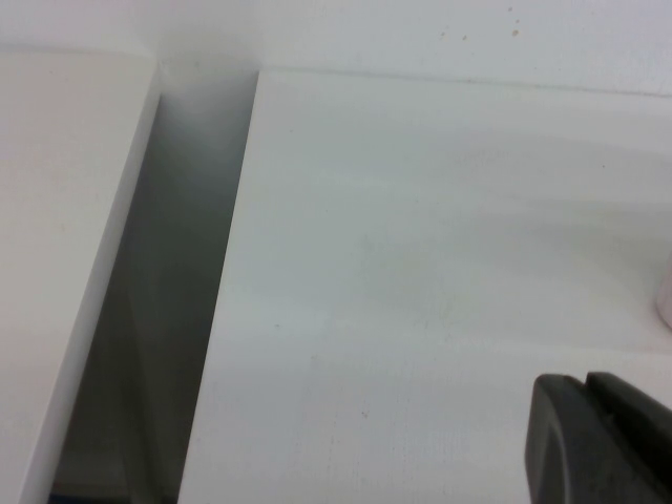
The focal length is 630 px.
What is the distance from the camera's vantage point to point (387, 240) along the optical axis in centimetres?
39.4

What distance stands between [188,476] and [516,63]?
47.1 centimetres

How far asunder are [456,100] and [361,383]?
0.33 meters

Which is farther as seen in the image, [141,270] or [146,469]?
[146,469]

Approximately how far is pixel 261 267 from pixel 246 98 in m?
0.28

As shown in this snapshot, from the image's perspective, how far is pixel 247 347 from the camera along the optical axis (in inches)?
12.51

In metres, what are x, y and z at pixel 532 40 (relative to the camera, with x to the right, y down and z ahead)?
(0.178, -0.195, 0.565)

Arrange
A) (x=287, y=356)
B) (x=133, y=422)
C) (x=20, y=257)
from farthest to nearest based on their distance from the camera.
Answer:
1. (x=133, y=422)
2. (x=20, y=257)
3. (x=287, y=356)

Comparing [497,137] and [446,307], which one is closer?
[446,307]

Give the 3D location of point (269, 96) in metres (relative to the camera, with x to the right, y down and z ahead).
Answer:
(-0.052, -0.138, 0.530)

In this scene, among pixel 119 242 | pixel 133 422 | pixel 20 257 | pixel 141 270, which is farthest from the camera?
pixel 133 422

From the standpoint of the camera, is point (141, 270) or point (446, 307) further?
point (141, 270)

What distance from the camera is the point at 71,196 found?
406 mm

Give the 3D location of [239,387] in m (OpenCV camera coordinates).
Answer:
(-0.043, 0.060, 0.299)

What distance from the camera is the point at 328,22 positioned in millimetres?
550

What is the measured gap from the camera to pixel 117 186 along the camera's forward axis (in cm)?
41.9

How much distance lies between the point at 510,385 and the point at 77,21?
469 millimetres

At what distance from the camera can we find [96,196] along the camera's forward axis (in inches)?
16.05

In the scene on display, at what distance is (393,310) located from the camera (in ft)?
1.14

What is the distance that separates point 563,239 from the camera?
1.349 feet

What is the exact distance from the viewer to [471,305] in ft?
1.17

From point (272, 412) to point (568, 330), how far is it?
169 mm

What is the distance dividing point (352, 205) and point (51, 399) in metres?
0.22
